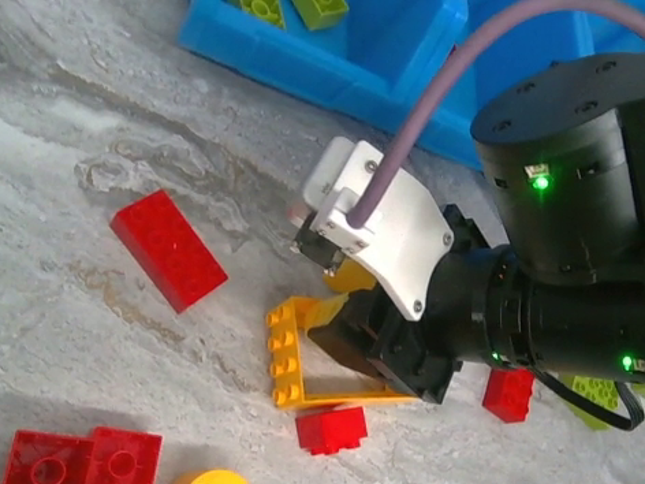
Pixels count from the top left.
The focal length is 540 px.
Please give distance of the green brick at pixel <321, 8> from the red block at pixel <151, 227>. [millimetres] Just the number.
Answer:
235
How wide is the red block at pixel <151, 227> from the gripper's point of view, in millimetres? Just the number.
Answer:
34
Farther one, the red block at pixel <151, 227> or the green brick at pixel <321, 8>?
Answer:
green brick
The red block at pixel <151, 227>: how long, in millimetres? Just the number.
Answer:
62
